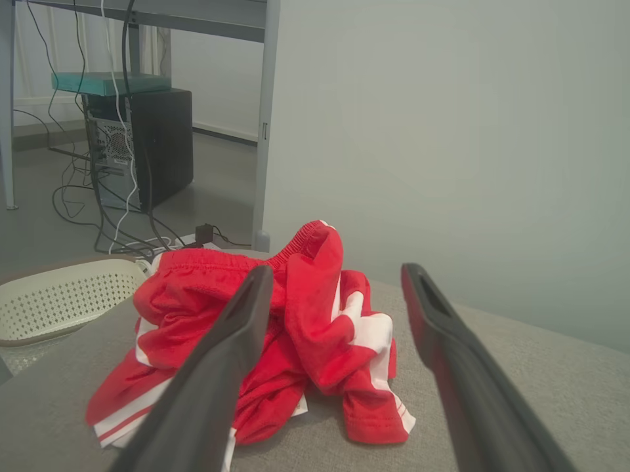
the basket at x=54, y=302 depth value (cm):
80.8
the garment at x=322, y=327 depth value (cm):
22.7
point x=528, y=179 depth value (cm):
58.1
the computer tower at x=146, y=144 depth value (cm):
131.5
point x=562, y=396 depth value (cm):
28.5
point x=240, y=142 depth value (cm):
294.7
